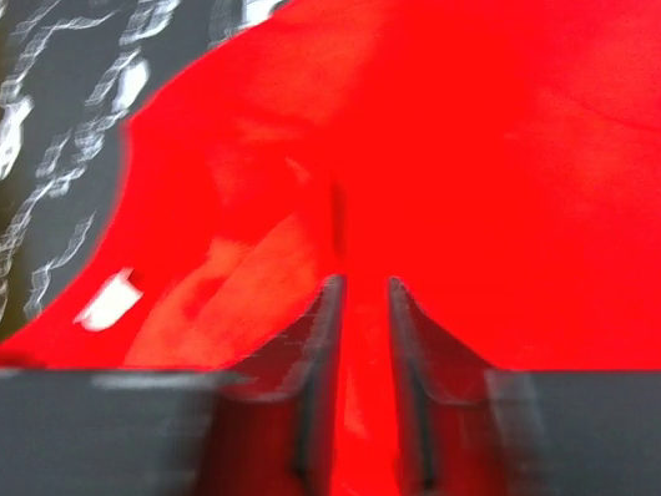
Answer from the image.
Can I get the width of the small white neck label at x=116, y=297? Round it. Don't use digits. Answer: Two centimetres
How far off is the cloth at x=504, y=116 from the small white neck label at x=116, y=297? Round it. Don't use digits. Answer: Twenty-two centimetres
